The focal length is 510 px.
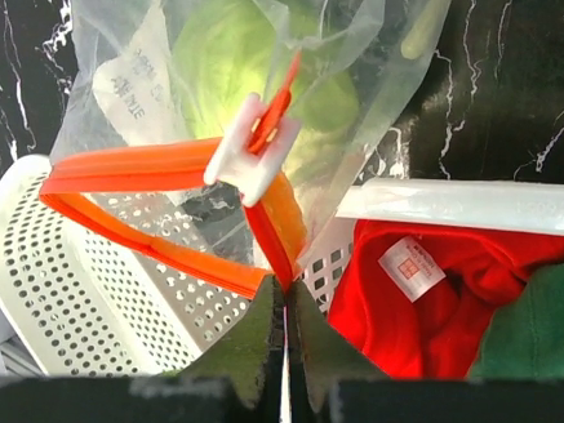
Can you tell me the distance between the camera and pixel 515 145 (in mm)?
261

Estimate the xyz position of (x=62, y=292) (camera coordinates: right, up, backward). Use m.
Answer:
(-0.226, -0.083, -0.521)

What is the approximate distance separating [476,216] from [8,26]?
46.9 cm

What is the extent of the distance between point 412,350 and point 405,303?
0.02 meters

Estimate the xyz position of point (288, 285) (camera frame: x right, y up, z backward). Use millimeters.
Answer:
(2, -20, -136)

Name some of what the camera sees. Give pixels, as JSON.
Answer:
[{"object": "clear zip-top bag", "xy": [151, 36]}, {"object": "pale yellow-green cabbage-like ball", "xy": [248, 68]}]

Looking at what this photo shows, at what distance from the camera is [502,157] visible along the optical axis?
26.7cm

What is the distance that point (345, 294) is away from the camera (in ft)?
0.83

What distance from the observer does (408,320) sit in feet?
0.72

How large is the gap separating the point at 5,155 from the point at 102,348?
0.780 feet

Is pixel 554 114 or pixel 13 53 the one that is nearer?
pixel 554 114

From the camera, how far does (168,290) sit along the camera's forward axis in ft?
1.13

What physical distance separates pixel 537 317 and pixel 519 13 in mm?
149

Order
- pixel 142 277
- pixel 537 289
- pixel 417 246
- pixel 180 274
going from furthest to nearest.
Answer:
pixel 180 274 > pixel 142 277 > pixel 417 246 > pixel 537 289

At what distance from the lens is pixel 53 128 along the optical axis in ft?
1.59

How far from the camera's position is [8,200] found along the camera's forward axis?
42.3 cm

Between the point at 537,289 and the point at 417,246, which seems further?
the point at 417,246

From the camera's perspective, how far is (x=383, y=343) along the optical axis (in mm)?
215
